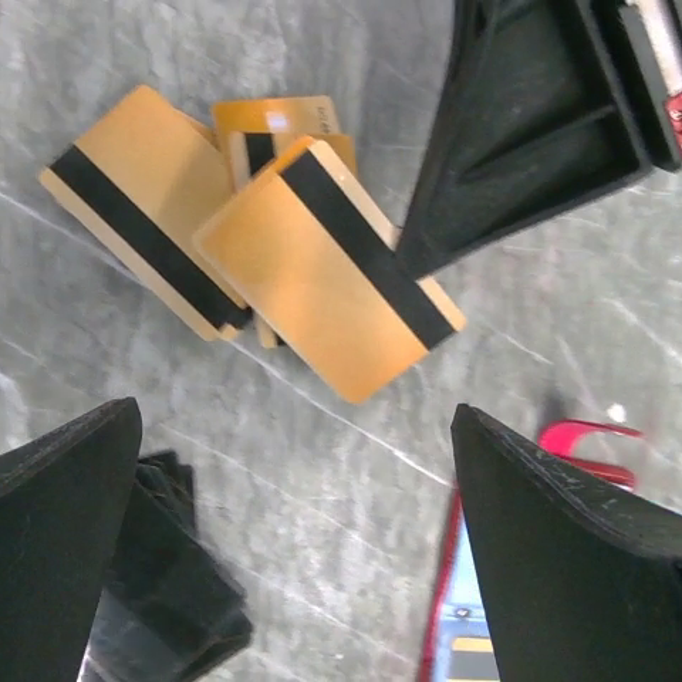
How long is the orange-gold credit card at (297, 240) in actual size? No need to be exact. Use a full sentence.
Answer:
Based on the photo, the length of the orange-gold credit card at (297, 240) is estimated at 9 centimetres.
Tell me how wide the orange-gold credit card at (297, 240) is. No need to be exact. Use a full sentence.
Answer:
The physical width of the orange-gold credit card at (297, 240) comes out to 5 centimetres.
